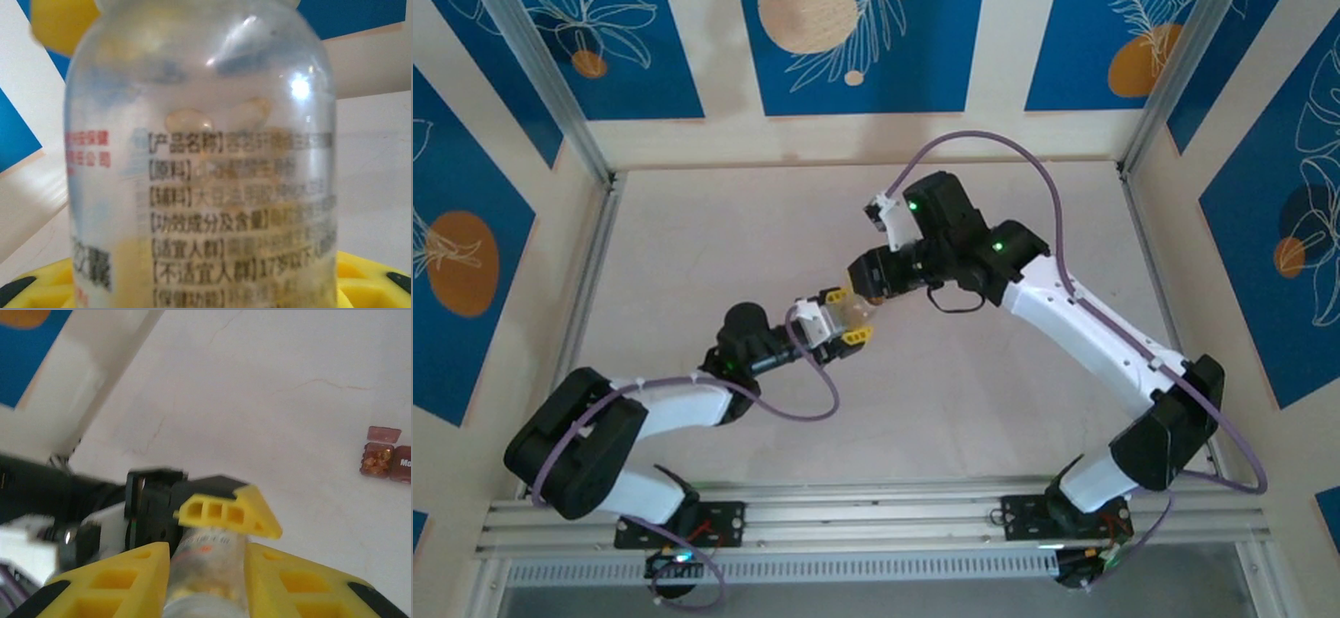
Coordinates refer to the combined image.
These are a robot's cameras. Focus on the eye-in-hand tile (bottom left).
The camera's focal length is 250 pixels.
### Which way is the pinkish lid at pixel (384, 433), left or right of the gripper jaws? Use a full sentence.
From the hand's current position, the pinkish lid at pixel (384, 433) is to the right.

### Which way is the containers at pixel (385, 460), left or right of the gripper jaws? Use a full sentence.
From the hand's current position, the containers at pixel (385, 460) are to the right.

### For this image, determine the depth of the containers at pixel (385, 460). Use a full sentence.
The camera sees the containers at pixel (385, 460) at a depth of 0.278 m.

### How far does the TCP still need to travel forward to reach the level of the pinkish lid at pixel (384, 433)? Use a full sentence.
Only counting the approach direction, the pinkish lid at pixel (384, 433) is forward of the fingertip plane by 0.180 m.

